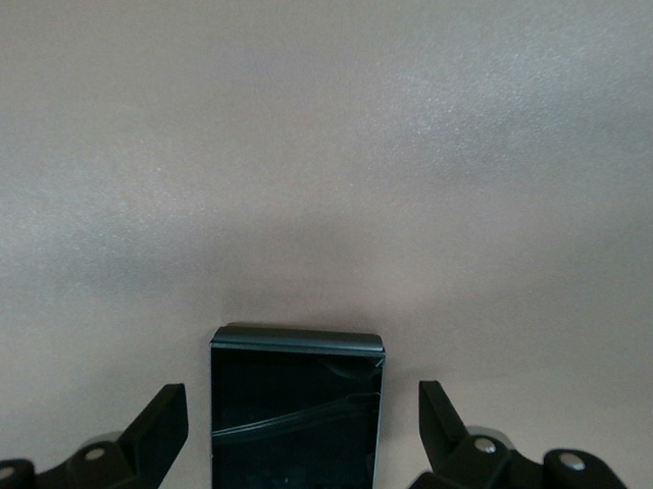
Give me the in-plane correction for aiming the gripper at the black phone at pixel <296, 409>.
0.3 cm to the left and 0.7 cm down
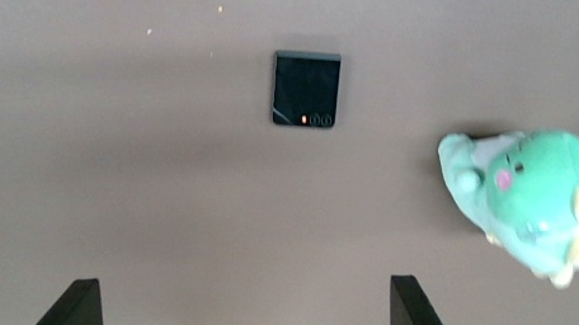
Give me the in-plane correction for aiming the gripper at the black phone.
4.4 cm to the right and 3.5 cm up
